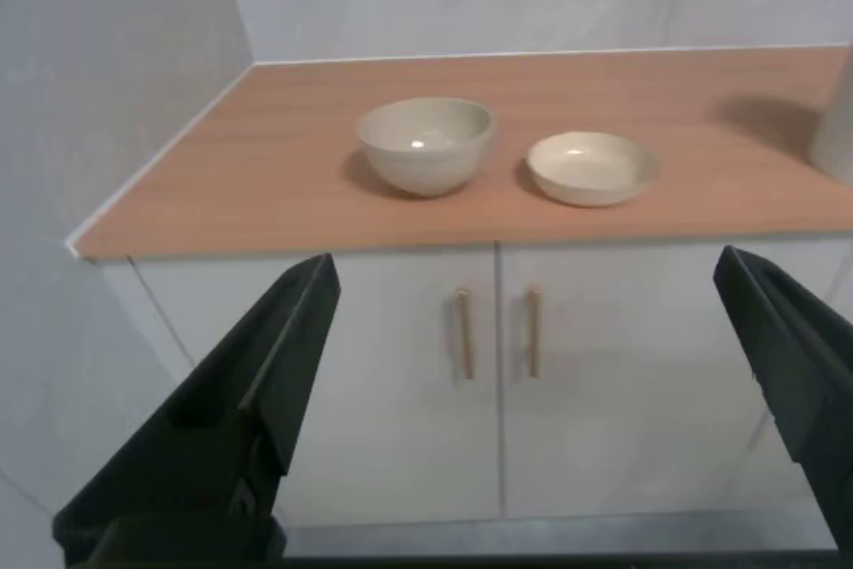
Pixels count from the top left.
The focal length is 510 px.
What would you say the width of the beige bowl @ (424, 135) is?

roughly 12 centimeters

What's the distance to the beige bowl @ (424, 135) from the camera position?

The camera is 58 centimeters from the beige bowl @ (424, 135).

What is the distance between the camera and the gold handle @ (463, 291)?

The camera is 55 centimeters from the gold handle @ (463, 291).

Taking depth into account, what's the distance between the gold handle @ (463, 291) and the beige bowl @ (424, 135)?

roughly 19 centimeters

